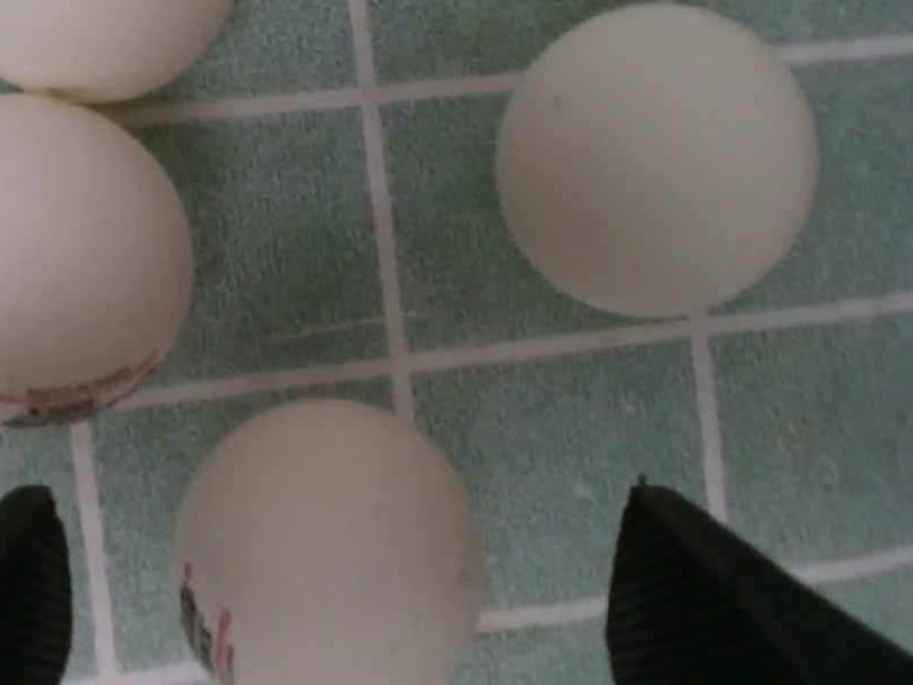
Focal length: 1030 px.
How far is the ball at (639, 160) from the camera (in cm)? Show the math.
True size: about 4.0 cm
Edges: (497, 160), (818, 160)
Size in the image = 818 - 497 = 321 px
Distance from the camera = focal length * true size / size in the image = 1030 * 4.0 / 321 = 12.8 cm
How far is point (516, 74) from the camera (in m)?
0.15
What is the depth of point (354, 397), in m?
0.15
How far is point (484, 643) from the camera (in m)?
0.15
